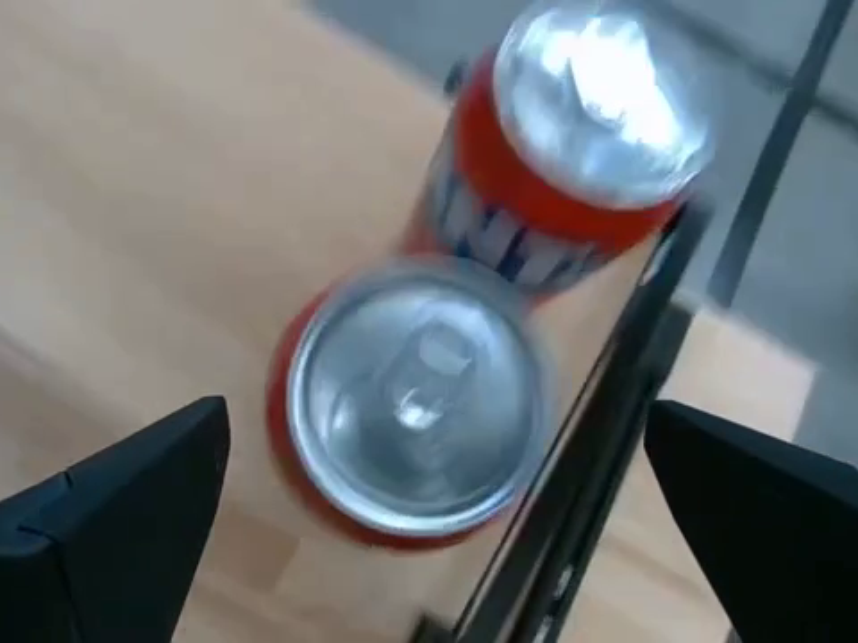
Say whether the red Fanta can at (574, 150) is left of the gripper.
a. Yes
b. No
b
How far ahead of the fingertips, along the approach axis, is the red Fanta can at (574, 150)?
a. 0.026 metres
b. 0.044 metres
b
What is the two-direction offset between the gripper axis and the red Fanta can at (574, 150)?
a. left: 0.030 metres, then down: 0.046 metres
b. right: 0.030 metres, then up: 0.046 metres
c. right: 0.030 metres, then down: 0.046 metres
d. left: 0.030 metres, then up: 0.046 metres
b
